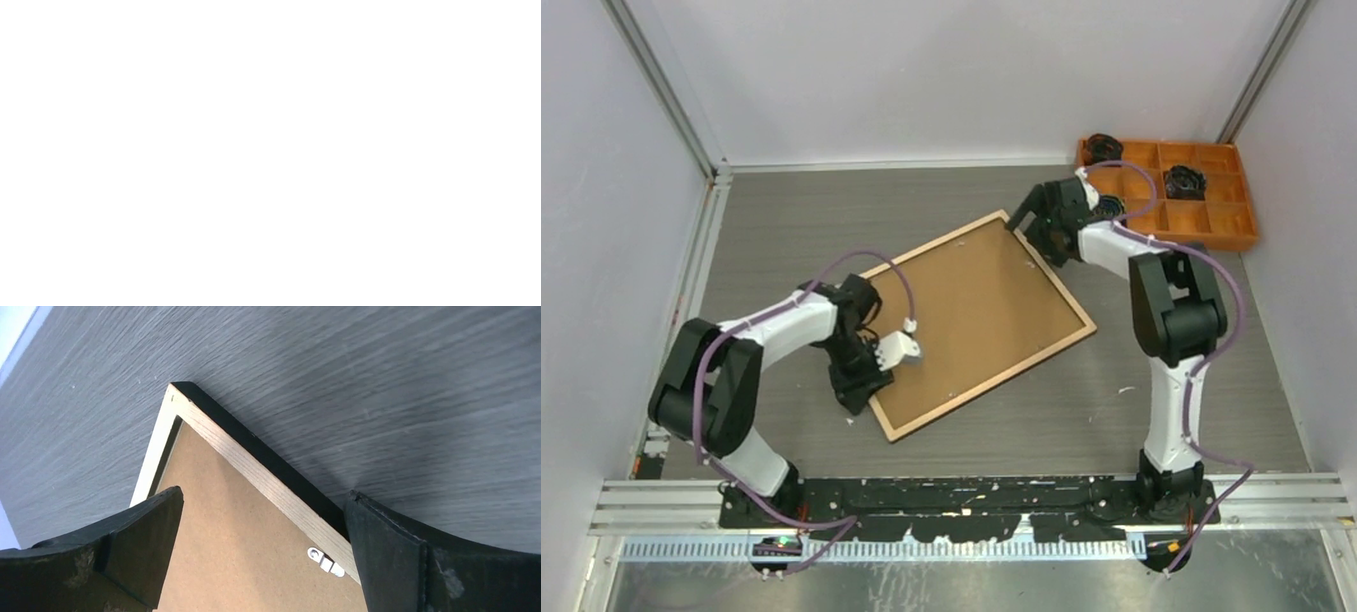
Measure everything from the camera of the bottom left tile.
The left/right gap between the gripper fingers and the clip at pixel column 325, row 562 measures 3.7 cm to the right.
